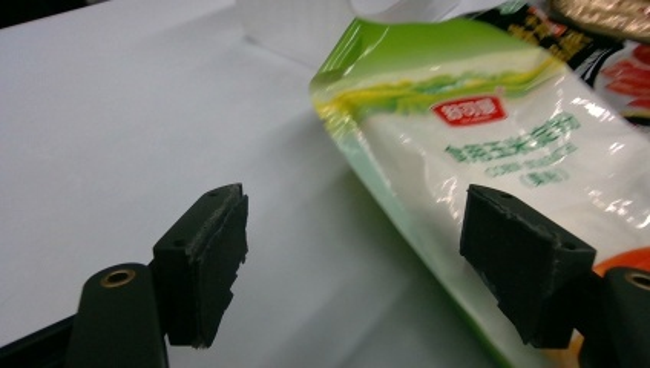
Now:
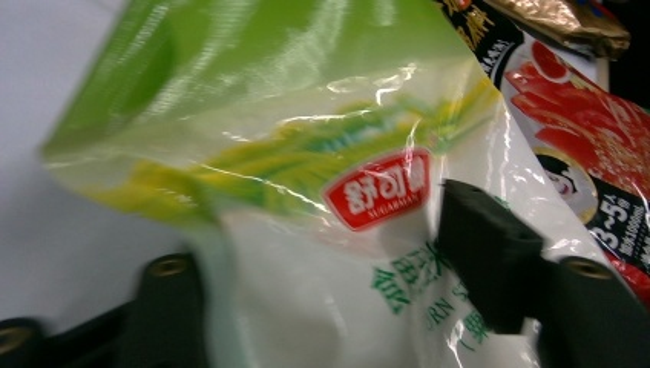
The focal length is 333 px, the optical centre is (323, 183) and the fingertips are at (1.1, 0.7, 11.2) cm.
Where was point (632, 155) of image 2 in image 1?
out of view
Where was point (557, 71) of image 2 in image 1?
out of view
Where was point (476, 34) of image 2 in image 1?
[572, 48]
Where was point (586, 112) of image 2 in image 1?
out of view
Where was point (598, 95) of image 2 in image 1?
out of view
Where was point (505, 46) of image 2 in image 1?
[603, 52]
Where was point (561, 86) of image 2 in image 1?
out of view
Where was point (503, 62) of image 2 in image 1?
[600, 62]
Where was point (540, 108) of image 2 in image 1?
[635, 87]
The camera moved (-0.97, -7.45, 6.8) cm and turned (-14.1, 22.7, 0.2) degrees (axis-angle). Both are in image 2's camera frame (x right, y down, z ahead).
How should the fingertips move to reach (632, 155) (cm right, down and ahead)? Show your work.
Match in image 1: out of view, so can't triangulate
Estimated depth ≈ 15.3 cm
Right of the camera = (x - centre x) × depth / focal length = (632 - 323) × 15.3 / 333 = 14.2 cm
Down from the camera = (y - centre y) × depth / focal length = (155 - 183) × 15.3 / 333 = -1.3 cm
From the fingertips = (right, down, depth) - fingertips = (14.2, -1.3, 15.3) - (1.1, 0.7, 11.2) = (13.1, -2.0, 4.1) cm
Between the fingers? no
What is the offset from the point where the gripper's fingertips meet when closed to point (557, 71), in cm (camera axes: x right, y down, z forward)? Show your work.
Match in image 1: out of view, so can't triangulate
Estimated depth ≈ 18.4 cm
Right of the camera ≈ 13.1 cm
Down from the camera ≈ -6.3 cm
From the fingertips = (right, down, depth) - fingertips = (13.1, -6.3, 18.4) - (1.1, 0.7, 11.2) = (12.0, -7.0, 7.2) cm
Between the fingers? no
